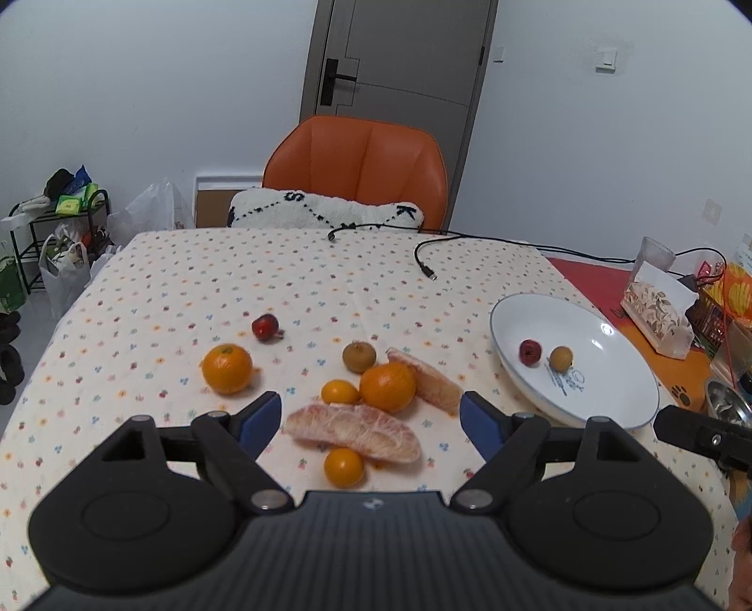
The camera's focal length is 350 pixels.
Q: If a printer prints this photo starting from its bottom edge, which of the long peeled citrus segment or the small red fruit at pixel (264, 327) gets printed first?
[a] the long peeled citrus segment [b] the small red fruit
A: a
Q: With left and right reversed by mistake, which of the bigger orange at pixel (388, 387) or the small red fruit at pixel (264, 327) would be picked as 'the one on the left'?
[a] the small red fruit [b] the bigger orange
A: b
